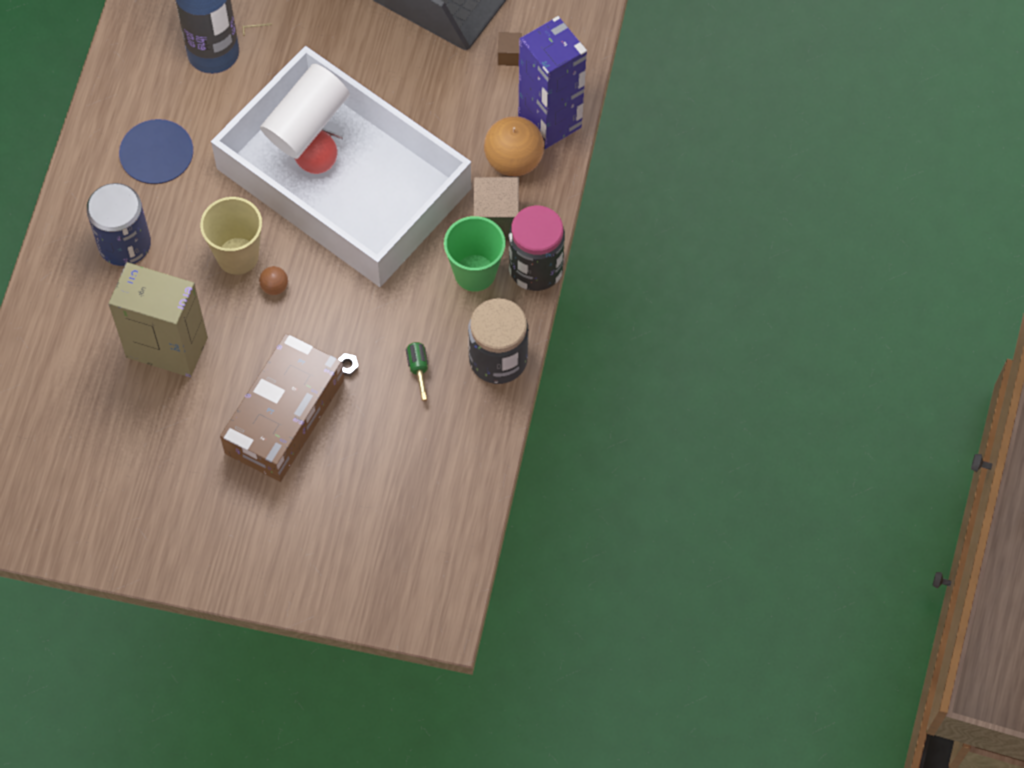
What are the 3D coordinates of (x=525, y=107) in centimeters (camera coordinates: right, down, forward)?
(1.9, -38.9, 326.9)

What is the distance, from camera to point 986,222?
4197mm

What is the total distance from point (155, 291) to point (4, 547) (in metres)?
0.390

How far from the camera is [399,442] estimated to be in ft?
10.183

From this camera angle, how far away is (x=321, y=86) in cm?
316.0

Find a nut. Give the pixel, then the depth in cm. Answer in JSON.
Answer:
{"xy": [351, 360], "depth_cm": 314.4}

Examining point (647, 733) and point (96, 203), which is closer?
point (96, 203)

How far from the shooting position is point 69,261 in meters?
3.214

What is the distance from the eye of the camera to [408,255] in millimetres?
3219

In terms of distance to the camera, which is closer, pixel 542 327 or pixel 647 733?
pixel 542 327

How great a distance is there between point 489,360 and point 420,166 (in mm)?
359

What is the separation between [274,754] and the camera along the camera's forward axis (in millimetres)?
3771

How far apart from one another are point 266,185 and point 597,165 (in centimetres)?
116.2

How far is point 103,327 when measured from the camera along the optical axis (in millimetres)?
3172

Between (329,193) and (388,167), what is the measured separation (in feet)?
0.302

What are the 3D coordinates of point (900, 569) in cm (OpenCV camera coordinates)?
(65.5, 31.3, 391.5)

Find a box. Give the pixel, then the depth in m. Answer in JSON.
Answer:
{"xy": [496, 201], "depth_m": 3.183}

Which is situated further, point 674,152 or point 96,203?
point 674,152

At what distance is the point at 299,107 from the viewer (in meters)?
3.152
